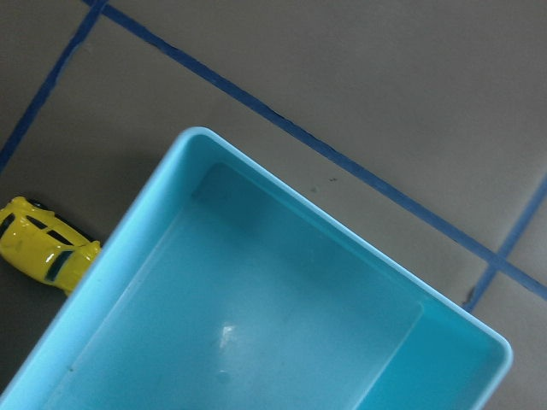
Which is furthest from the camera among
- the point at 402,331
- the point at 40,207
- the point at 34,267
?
the point at 402,331

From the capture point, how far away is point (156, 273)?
1.121 feet

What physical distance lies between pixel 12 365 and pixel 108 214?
0.509 feet

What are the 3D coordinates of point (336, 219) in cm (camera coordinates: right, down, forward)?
(5.4, 1.4, 34.7)

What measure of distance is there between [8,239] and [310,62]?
282mm

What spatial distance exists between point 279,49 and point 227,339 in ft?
0.84

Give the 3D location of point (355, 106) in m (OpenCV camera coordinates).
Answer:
(0.070, -0.085, 0.346)

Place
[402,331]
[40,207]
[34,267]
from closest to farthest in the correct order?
[34,267] → [40,207] → [402,331]

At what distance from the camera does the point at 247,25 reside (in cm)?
34.2

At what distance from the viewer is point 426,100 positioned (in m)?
0.35

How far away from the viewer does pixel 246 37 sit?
34.2 cm

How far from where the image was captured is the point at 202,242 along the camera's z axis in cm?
34.2

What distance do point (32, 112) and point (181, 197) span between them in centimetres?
14.7

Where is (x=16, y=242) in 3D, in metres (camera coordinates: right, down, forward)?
(-0.195, 0.029, 0.298)

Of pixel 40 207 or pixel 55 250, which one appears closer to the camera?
pixel 55 250

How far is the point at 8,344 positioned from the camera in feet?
1.12

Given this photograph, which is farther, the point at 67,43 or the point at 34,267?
the point at 67,43

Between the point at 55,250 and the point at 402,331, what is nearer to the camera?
the point at 55,250

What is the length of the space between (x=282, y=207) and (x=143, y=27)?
0.20 metres

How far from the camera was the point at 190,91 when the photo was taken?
1.120 feet

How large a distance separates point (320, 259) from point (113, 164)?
0.20 metres

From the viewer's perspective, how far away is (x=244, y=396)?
346 mm

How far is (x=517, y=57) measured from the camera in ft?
1.15
